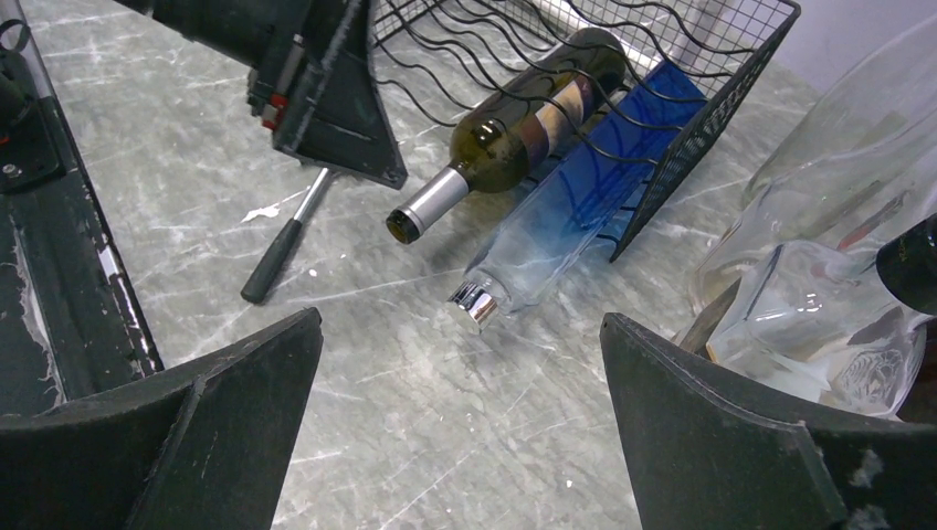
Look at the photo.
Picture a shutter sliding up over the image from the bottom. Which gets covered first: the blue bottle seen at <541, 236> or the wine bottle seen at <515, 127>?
the blue bottle
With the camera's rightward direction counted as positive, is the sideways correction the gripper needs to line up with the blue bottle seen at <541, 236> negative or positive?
positive
